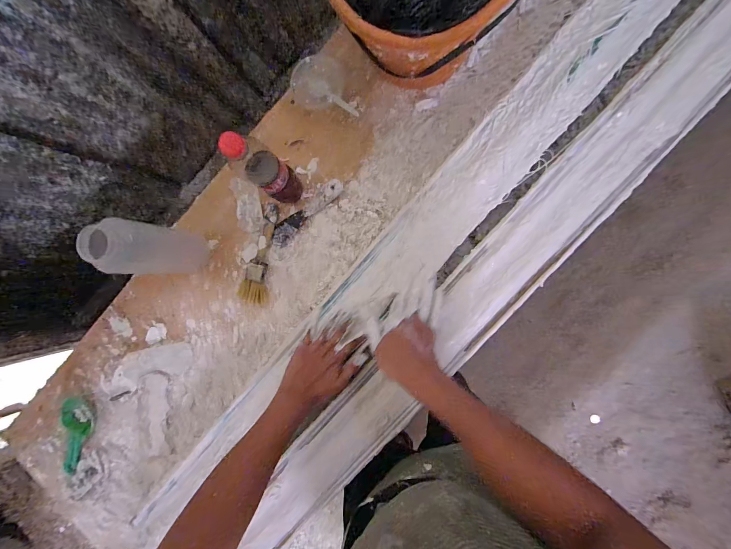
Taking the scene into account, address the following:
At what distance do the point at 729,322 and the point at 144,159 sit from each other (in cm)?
201.2

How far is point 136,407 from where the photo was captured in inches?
26.81

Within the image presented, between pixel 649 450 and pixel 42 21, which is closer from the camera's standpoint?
pixel 42 21

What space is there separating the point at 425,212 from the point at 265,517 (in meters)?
0.652

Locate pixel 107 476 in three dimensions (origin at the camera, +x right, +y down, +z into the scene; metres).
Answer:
(-0.548, 0.429, 0.687)

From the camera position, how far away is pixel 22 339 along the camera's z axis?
34.85 inches

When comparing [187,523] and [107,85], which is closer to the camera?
[187,523]

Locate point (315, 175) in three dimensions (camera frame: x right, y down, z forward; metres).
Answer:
(-0.099, -0.196, 0.643)

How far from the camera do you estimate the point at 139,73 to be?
901 mm

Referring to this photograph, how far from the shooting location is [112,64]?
0.846m

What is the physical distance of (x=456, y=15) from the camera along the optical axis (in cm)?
41.9

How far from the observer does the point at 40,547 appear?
5.084 feet

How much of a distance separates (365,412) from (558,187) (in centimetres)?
50.3

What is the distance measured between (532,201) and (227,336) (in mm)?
623

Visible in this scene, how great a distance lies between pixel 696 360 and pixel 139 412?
67.09 inches

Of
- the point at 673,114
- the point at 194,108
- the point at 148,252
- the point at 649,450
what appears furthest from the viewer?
the point at 649,450

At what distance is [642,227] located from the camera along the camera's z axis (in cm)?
121.1

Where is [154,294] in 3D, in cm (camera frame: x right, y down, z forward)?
(-44.3, 4.3, 68.1)

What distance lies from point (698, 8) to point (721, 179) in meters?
0.799

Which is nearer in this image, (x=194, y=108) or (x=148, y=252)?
(x=148, y=252)

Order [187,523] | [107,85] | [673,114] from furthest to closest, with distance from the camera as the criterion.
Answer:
[107,85]
[673,114]
[187,523]

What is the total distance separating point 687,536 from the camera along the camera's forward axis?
1.129 metres

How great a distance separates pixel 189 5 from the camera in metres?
0.850
